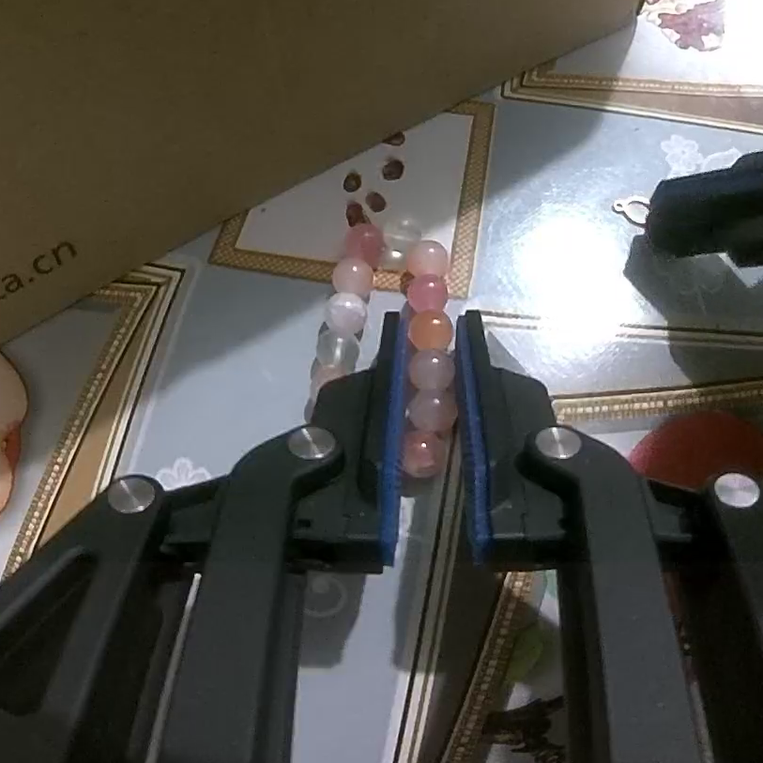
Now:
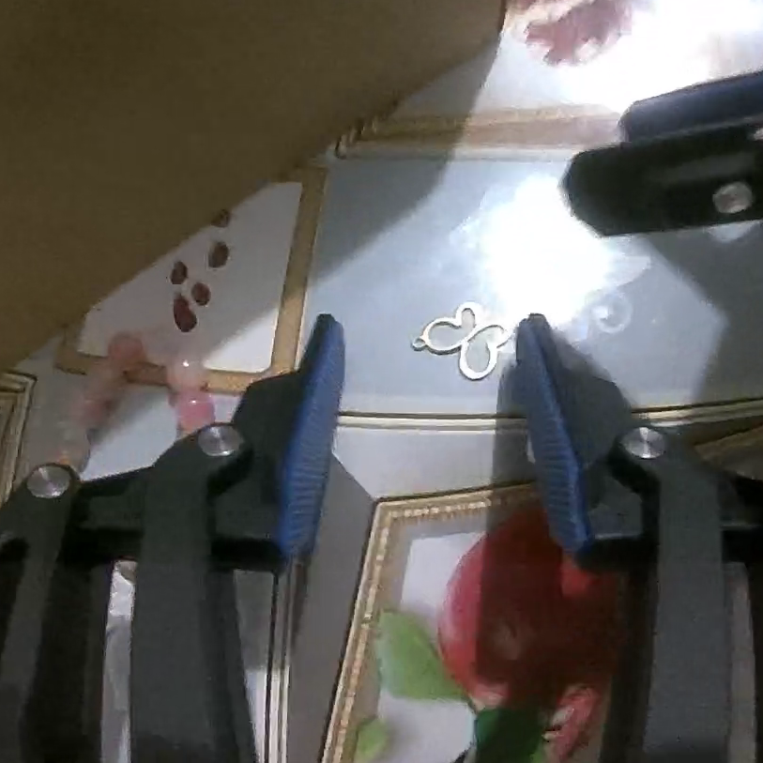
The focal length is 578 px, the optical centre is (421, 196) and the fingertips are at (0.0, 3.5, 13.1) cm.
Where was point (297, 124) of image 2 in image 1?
[466, 66]
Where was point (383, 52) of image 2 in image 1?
[548, 13]
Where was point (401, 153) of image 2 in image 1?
[559, 101]
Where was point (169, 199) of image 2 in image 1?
[344, 117]
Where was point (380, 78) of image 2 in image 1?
[542, 36]
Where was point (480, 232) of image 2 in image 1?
[631, 175]
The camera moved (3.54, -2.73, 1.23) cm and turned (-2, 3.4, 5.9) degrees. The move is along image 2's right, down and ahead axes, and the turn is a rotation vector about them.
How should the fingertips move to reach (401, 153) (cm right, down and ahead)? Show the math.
Same point in image 1: (559, 101)
Lens distortion: small
Without the rotation = (559, 101) rotated by (2, -3.4, -5.9) degrees = (513, 70)
Parallax in x = 513 - 401 = 112 px
Pixels from centre = 513 - 421 = 92 px
Depth = (focal length × move right - pixels from centre × move ahead) / parallax = (578 × 3.54 - 92 × 1.23) / 112 = (2046.12 - 113.16) / 112 = 1932.96 / 112 = 17.3 cm
Right of the camera = (x - centre x) × depth / focal length = (401 - 421) × 17.3 / 578 = -0.6 cm
Down from the camera = (y - centre y) × depth / focal length = (153 - 196) × 17.3 / 578 = -1.3 cm
From the fingertips = (right, down, depth) - fingertips = (-0.6, -1.3, 17.3) - (0.0, 3.5, 13.1) = (-0.6, -4.8, 4.2) cm
If I closed now, would that point be between the fingertips? no
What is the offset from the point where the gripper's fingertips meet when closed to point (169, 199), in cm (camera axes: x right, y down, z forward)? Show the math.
Same point in image 1: (344, 117)
Lens distortion: too large to triangulate
Depth ≈ 13.4 cm
Right of the camera ≈ -6.3 cm
Down from the camera ≈ 0.1 cm
From the fingertips = (right, down, depth) - fingertips = (-6.3, 0.1, 13.4) - (0.0, 3.5, 13.1) = (-6.3, -3.4, 0.3) cm
If I closed now, would that point be between the fingertips? no
